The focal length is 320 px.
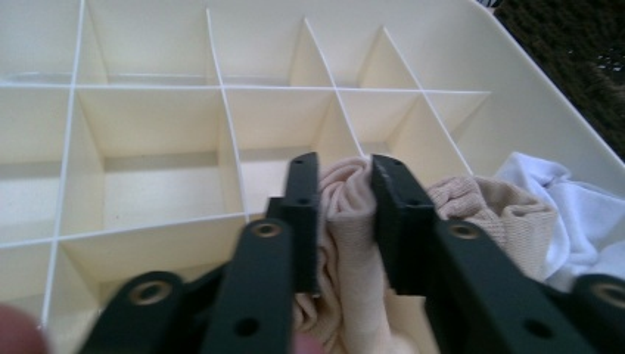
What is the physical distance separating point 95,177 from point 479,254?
0.15 meters

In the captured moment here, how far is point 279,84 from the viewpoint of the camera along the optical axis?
22.3cm

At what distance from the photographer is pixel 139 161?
6.46 inches

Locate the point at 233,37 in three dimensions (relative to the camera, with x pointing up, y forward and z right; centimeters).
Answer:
(8.3, 19.1, -4.6)

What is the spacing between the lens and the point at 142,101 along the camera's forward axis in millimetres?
136

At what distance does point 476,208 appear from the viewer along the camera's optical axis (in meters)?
0.13

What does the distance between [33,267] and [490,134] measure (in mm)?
239

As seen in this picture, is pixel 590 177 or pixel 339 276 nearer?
pixel 339 276

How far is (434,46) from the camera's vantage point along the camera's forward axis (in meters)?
0.23

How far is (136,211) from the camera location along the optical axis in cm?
15.0

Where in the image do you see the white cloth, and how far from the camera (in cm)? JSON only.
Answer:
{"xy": [575, 214], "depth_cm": 14.6}

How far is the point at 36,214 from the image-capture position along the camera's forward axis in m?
0.14

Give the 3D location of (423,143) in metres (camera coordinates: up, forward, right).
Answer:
(0.019, 0.188, 0.067)

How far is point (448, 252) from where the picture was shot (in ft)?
0.21

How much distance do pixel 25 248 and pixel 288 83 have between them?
17.3 centimetres

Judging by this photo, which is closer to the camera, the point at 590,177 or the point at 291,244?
the point at 291,244

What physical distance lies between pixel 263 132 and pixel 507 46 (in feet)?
0.52

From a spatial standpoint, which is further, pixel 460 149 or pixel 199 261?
pixel 460 149

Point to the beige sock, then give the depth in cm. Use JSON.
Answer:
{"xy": [347, 199], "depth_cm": 9.6}
